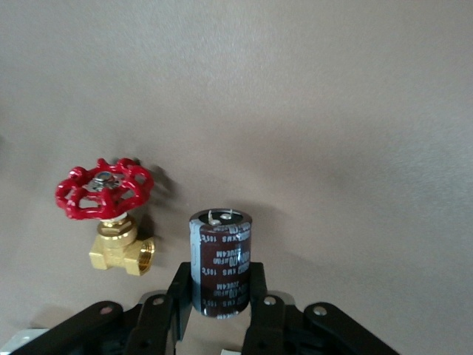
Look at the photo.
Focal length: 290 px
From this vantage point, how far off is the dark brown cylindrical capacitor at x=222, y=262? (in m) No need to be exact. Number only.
0.13
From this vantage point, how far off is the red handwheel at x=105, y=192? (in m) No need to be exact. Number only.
0.15
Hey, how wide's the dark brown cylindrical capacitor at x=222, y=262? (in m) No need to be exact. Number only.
0.03
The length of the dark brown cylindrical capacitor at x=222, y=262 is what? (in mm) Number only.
53
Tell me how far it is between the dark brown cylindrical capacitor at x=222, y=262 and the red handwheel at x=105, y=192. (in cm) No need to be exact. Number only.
7
